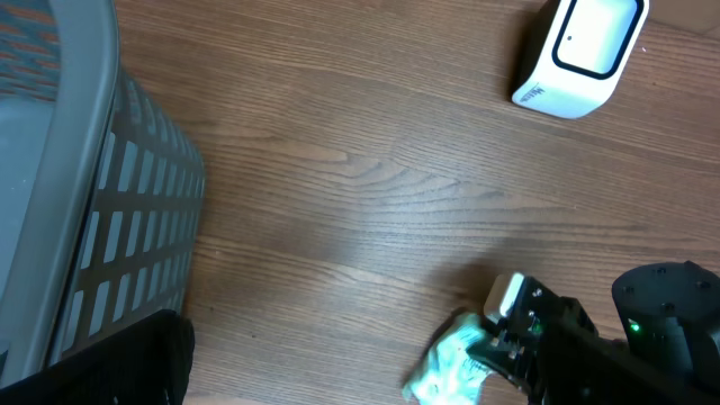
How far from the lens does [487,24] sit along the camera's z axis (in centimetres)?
43.1

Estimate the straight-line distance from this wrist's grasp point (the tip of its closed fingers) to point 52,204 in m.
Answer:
0.12

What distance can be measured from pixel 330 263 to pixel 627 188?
37.1cm

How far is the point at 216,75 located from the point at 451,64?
0.27 metres

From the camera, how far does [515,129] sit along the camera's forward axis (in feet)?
1.41

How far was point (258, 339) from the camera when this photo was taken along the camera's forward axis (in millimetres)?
392

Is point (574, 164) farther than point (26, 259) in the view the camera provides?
Yes

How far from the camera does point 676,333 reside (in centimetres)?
21.5

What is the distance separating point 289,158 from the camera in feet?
1.32

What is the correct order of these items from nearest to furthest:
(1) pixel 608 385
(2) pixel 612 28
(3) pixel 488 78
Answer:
1. (1) pixel 608 385
2. (2) pixel 612 28
3. (3) pixel 488 78

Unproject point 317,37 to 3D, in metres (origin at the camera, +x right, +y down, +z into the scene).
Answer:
(-0.050, -0.187, 0.411)

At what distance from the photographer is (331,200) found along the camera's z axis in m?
0.41

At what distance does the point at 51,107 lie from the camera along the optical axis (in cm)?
36.5

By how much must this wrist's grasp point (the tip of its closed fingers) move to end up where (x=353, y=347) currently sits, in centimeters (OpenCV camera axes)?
(-0.8, 12.4, 30.6)

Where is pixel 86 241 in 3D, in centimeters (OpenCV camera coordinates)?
(-12.0, 1.6, 15.7)

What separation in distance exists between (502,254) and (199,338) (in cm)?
34.7

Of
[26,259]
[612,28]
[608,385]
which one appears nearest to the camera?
[608,385]

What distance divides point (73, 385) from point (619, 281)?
308mm

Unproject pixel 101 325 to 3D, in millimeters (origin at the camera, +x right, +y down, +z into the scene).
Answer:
(-134, 63, 186)

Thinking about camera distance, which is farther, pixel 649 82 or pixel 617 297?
pixel 649 82

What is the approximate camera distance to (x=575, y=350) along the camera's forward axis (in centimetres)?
8.0

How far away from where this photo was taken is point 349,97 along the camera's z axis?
41.2 cm

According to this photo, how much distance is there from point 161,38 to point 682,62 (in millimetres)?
625

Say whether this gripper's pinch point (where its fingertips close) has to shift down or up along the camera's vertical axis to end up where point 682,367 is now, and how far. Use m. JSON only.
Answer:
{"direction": "down", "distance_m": 0.064}

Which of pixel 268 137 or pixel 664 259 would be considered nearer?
pixel 268 137

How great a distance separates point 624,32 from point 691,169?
0.711 feet

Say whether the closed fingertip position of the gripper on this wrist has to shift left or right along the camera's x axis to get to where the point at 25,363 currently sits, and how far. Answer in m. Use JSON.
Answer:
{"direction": "left", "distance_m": 0.117}
